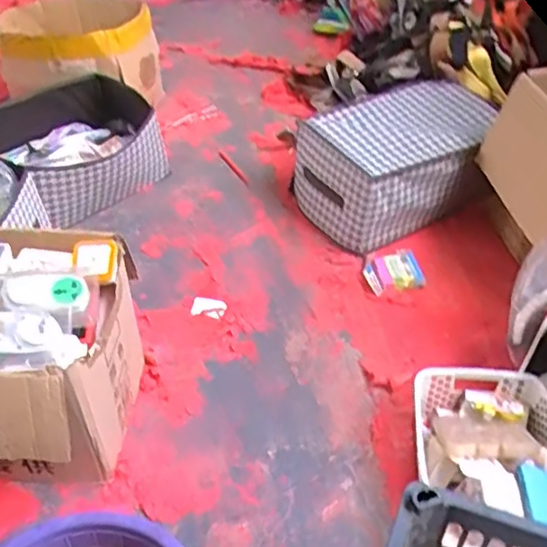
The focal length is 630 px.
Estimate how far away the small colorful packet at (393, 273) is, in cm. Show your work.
Edges: (363, 278), (420, 267)
True size ≈ 11.4 cm
Apparent size = √((420 - 363)² + (278 - 267)²) = 58 px
Distance = focal length × true size / apparent size = 630 × 11.4 / 58 = 123.8 cm
